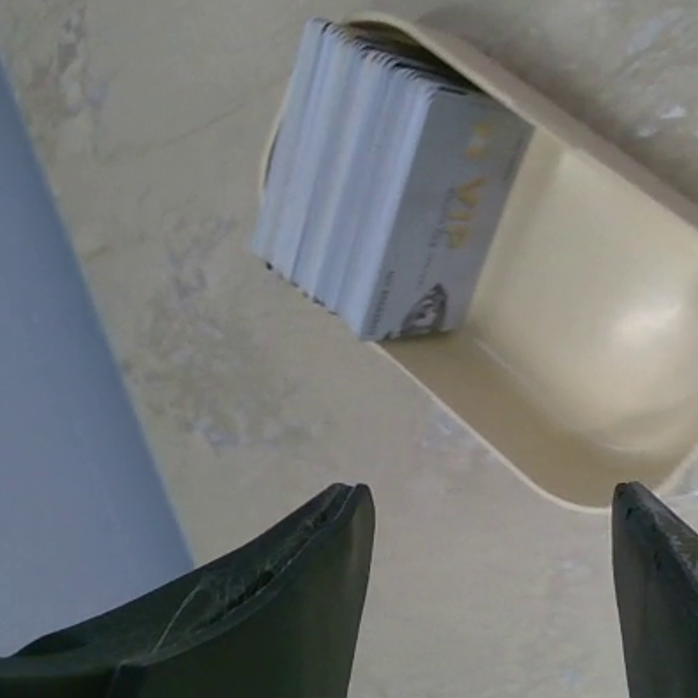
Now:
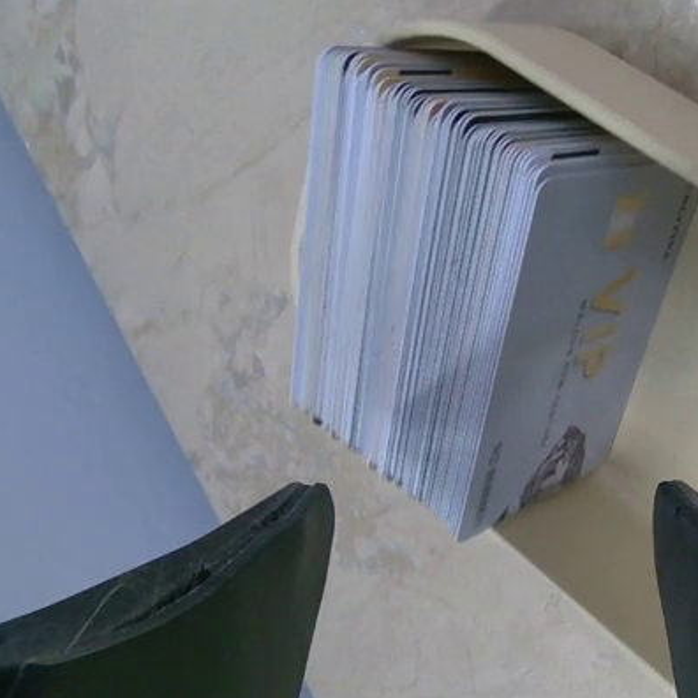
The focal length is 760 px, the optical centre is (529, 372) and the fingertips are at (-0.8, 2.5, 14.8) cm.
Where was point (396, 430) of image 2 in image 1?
[326, 257]
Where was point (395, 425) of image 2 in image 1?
[326, 253]
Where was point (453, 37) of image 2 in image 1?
[391, 24]
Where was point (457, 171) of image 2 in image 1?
[383, 94]
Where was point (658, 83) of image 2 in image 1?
[509, 72]
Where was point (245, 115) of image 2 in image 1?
[223, 80]
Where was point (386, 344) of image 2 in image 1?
[327, 199]
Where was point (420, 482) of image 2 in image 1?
[338, 296]
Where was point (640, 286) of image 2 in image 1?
[489, 191]
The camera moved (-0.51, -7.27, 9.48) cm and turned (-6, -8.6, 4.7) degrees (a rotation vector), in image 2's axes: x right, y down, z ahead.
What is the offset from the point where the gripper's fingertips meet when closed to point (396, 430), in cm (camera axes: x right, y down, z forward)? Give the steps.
In image 1: (326, 257)
Lens distortion: small
With the camera's turn undone = (326, 257) rotated by (6, 8.6, -4.7) degrees = (430, 191)
Disparity in y = 191 - 430 = -239 px
Pixels from centre = 191 - 372 = -181 px
Depth = (focal length * move down - pixels from centre * move ahead) / disparity = (760 * (-7.27) - (-181) * 9.48) / (-239) = (-5525.2 - (-1715.88)) / (-239) = -3809.32 / (-239) = 15.9 cm
Right of the camera = (x - centre x) * depth / focal length = (396 - 529) * 15.9 / 760 = -2.8 cm
Down from the camera = (y - centre y) * depth / focal length = (430 - 372) * 15.9 / 760 = 1.2 cm
Offset = (right, down, depth) - fingertips = (-2.8, 1.2, 15.9) - (-0.8, 2.5, 14.8) = (-2.0, -1.3, 1.1) cm
Would the fingertips close on that exact spot? no
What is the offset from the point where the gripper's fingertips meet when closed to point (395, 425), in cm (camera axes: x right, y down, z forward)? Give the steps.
In image 1: (326, 253)
Lens distortion: small
With the camera's turn undone = (326, 253) rotated by (6, 8.6, -4.7) degrees = (429, 187)
Disparity in y = 187 - 425 = -238 px
Pixels from centre = 187 - 372 = -185 px
Depth = (focal length * move down - pixels from centre * move ahead) / disparity = (760 * (-7.27) - (-185) * 9.48) / (-238) = (-5525.2 - (-1753.8)) / (-238) = -3771.4 / (-238) = 15.8 cm
Right of the camera = (x - centre x) * depth / focal length = (395 - 529) * 15.8 / 760 = -2.8 cm
Down from the camera = (y - centre y) * depth / focal length = (425 - 372) * 15.8 / 760 = 1.1 cm
Offset = (right, down, depth) - fingertips = (-2.8, 1.1, 15.8) - (-0.8, 2.5, 14.8) = (-2.0, -1.4, 1.0) cm
Would the fingertips close on that exact spot? no
